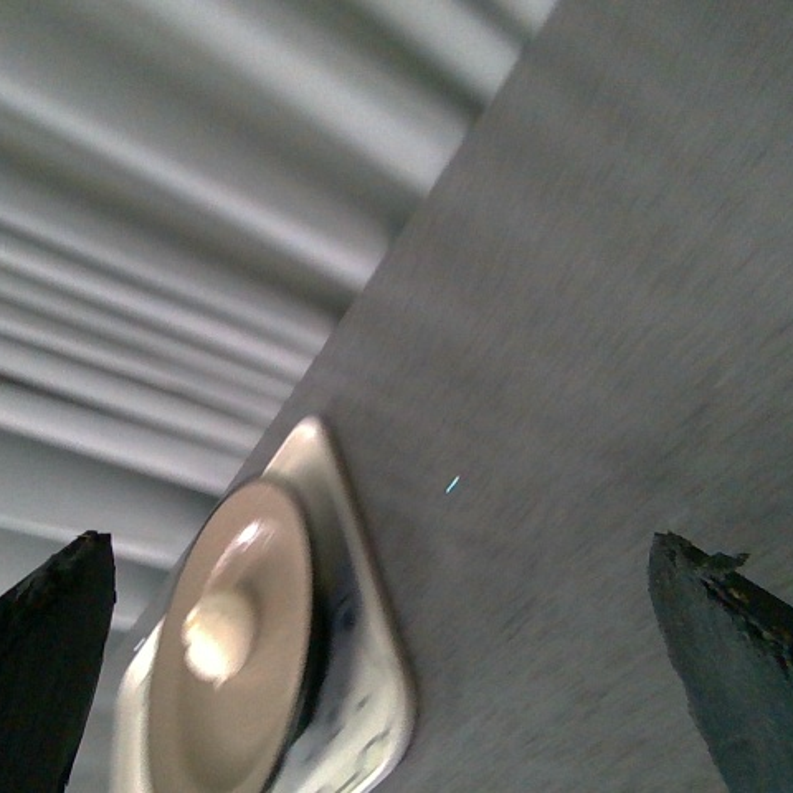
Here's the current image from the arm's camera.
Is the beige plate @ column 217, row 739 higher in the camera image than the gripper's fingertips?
no
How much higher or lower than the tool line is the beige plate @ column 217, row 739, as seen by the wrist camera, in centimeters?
down 34
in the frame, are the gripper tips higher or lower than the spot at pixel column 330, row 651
higher
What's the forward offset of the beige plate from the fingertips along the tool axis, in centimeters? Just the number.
19
